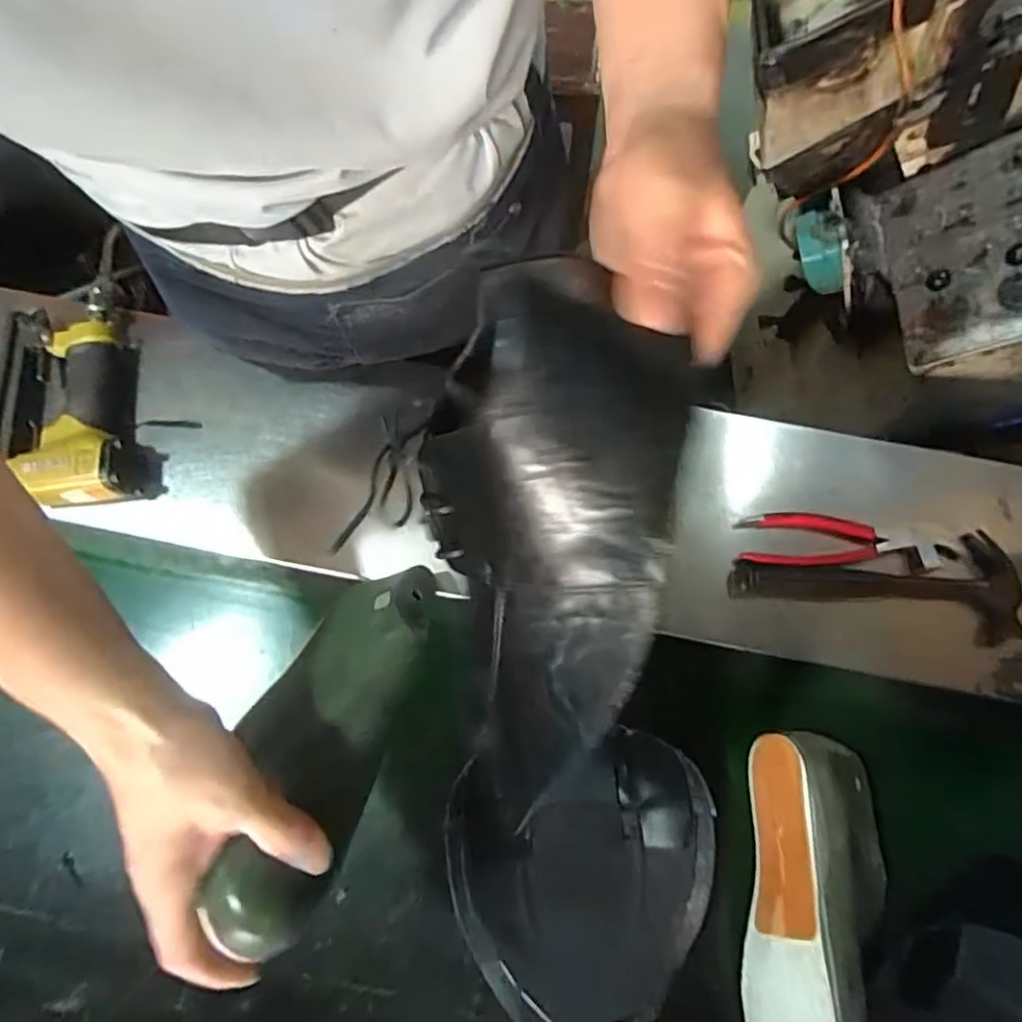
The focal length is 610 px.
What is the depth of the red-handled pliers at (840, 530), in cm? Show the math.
Opposite edges: (747, 553), (950, 560)
Real size parallel to the image plane ≈ 18.0 cm
Apparent size = √((950 − 747)² + (560 − 553)²) = 203 px
Depth = focal length × real size ÷ apparent size = 610 × 18.0 ÷ 203 = 54.1 cm
